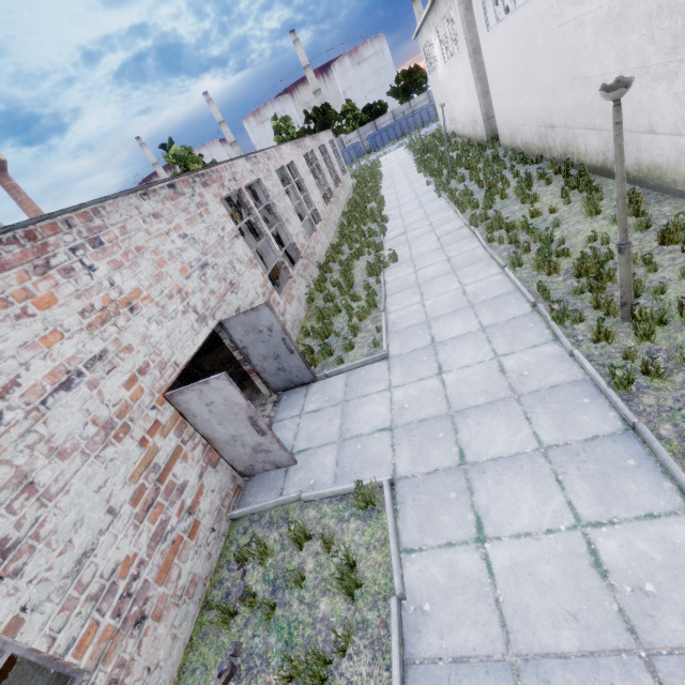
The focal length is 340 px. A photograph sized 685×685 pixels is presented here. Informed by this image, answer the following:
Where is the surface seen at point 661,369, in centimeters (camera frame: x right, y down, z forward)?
(423, 36, 453)

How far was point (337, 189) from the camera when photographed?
25.7 m

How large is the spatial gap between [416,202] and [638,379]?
569 inches

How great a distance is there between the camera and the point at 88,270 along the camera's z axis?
4824 mm

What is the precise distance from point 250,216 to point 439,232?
6.48 m

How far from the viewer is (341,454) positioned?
5844mm

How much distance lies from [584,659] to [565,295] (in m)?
5.59

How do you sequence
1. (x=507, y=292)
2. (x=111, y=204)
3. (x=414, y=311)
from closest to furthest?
(x=111, y=204) → (x=507, y=292) → (x=414, y=311)

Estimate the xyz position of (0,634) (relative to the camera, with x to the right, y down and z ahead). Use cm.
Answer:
(-296, 252, 296)

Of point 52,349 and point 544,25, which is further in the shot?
point 544,25

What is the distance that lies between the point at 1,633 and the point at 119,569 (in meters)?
1.07

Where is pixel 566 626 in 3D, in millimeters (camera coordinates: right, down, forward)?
(1986, 2517, 3033)

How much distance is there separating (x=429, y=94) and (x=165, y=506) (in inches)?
2511

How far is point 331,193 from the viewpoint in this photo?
2325 cm

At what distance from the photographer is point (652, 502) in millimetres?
3463

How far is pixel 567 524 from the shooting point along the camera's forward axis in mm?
3627

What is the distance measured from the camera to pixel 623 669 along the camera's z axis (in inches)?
107

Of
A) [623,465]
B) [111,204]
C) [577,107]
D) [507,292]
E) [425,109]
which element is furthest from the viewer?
[425,109]

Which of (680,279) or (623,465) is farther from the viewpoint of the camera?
(680,279)

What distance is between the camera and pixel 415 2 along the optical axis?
69.1 m

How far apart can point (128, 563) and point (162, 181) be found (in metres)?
6.41

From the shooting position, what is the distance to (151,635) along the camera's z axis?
405 centimetres

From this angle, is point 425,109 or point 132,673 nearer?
point 132,673
